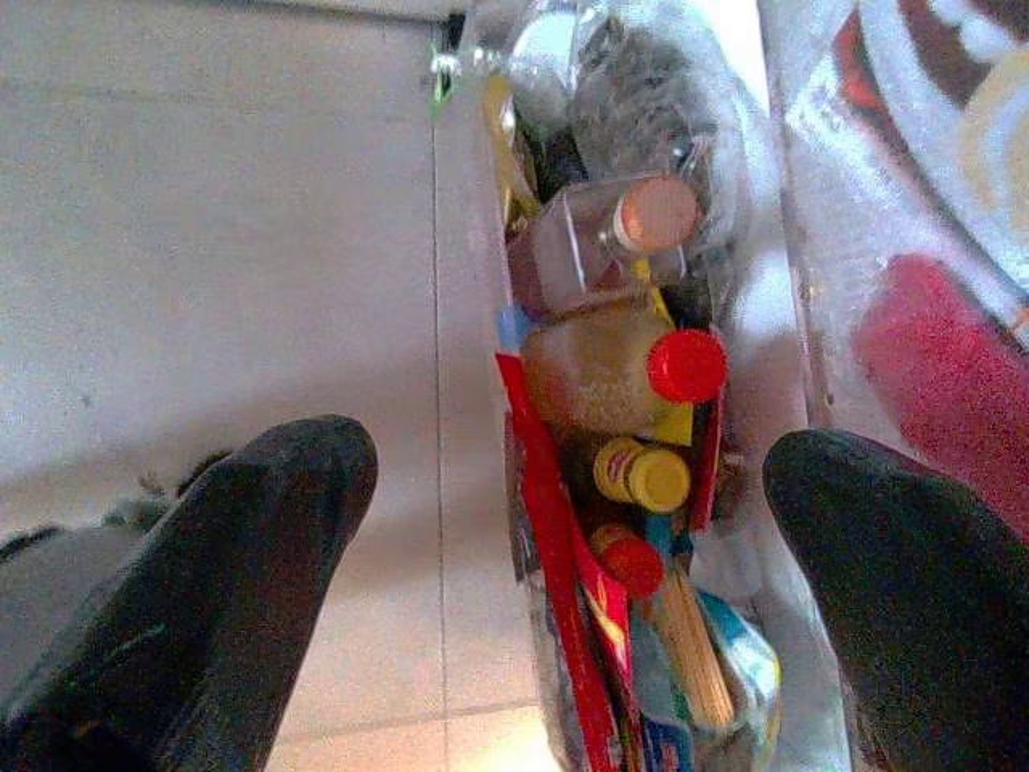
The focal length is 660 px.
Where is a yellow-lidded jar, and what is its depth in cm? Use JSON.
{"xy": [634, 473], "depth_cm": 28.8}
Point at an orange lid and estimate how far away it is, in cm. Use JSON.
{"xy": [687, 365], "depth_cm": 29.0}
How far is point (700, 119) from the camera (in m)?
0.349
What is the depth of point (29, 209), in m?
0.562
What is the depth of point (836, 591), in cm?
8.5
